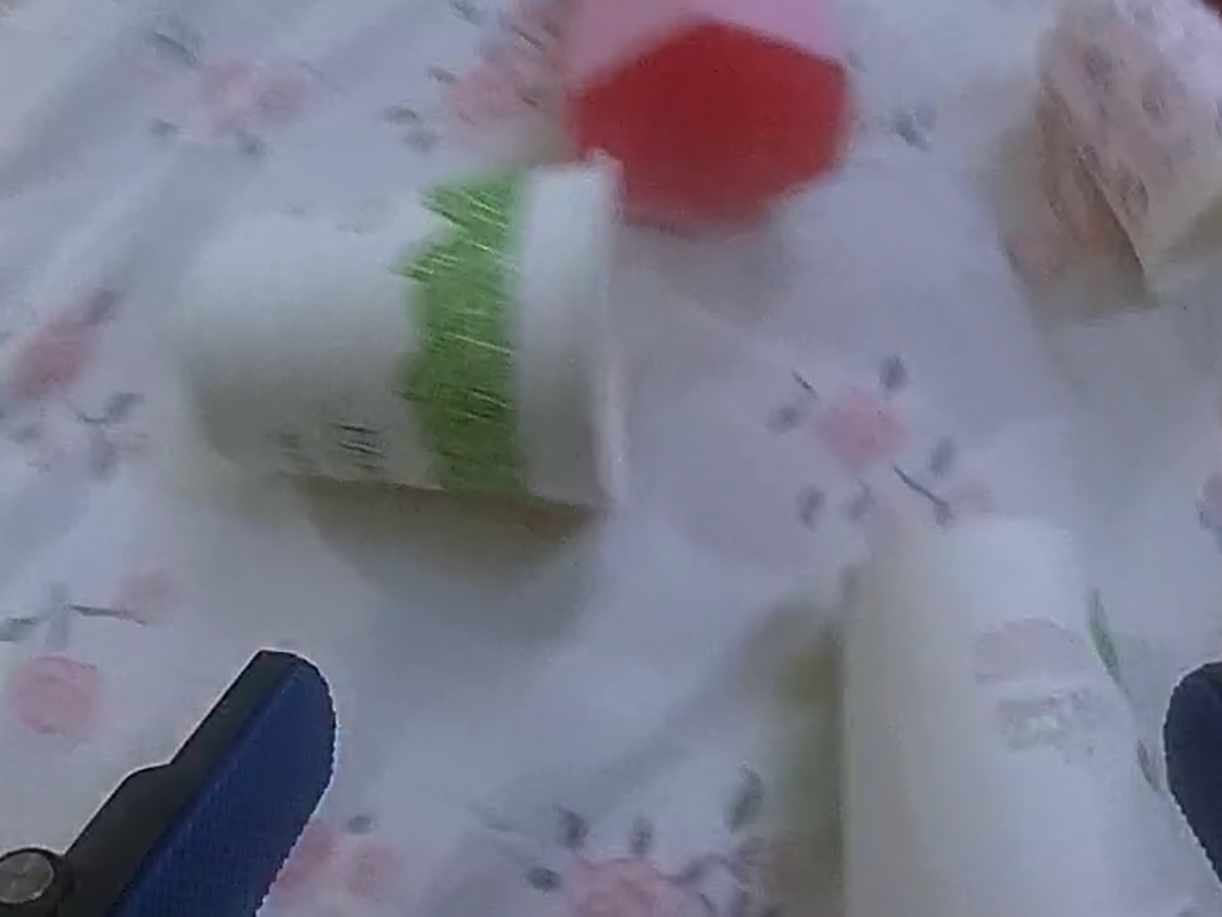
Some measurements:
If the robot picked up the small printed cup at x=423, y=342, which horizontal direction would it need to carry it to reach the pink-patterned cup at x=1200, y=138? Format: JSON
Answer:
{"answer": "right"}
Is the small printed cup at x=423, y=342 under 20 mm wide? Format: JSON
Answer:
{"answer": false}
When the small printed cup at x=423, y=342 is moved to the pink-patterned cup at x=1200, y=138, is the motion up or down in the image? Format: JSON
Answer:
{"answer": "up"}
